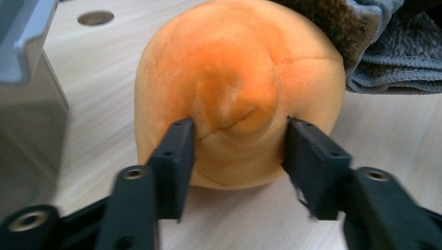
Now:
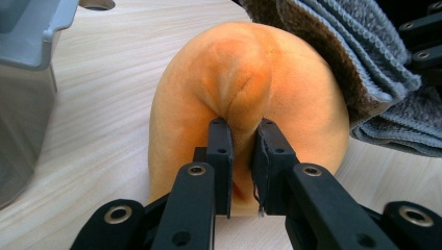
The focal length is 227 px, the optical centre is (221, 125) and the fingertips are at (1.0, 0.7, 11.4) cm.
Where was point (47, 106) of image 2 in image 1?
[62, 123]
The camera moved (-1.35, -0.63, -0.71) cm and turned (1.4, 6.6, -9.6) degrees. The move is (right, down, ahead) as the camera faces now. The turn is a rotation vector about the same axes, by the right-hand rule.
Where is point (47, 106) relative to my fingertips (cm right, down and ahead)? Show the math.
Same point in image 1: (62, 123)
Lens distortion: small
Corrected for the turn = (62, 123) rotated by (-1.4, -6.6, 9.6) degrees = (22, 97)
Shift in x = 22 - 47 = -25 px
Pixels from centre = 22 - 221 = -199 px
Depth = (focal length * move right - pixels from centre * move ahead) / shift = (227 * (-1.35) - (-199) * (-0.71)) / (-25) = (-306.45 - 141.29) / (-25) = -447.74 / (-25) = 17.9 cm
Right of the camera: about -13.9 cm
Down from the camera: about -1.5 cm
Offset = (right, down, depth) - fingertips = (-13.9, -1.5, 17.9) - (1.0, 0.7, 11.4) = (-14.9, -2.2, 6.5) cm
Is that point where the fingertips would close? no
